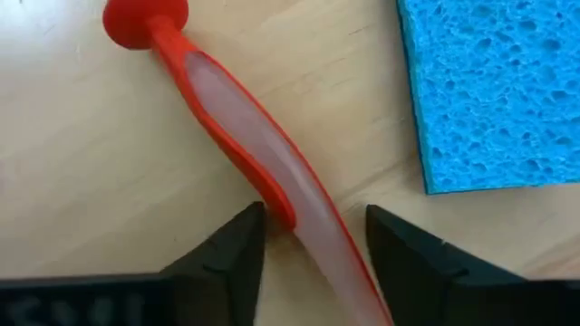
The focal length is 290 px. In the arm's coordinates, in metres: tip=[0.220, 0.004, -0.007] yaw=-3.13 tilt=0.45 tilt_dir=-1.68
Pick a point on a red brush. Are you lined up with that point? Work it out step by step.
Red brush: at (241, 136)
Spot straight below the gripper: (319, 216)
Offset right in the picture ~ -0.027 m
Offset up in the picture ~ 0.027 m
Picture right, in the arm's axes = (cos(yaw), sin(yaw)) = (cos(-3.13), sin(-3.13)) = (-1.000, -0.012)
Picture up, in the arm's axes = (-sin(yaw), cos(yaw)) = (0.012, -1.000)
Move = offset right * picture right + offset up * picture up = -0.027 * (-1.000, -0.012) + 0.027 * (0.012, -1.000) = (0.027, -0.027) m
Target = tip + move = (0.220, 0.004) + (0.027, -0.027) = (0.247, -0.023) m
Distance to move = sqrt(0.027**2 + (-0.027)**2) = 0.038 m
Lined up (within 0.02 m)? 0.038 >= 0.02, so no
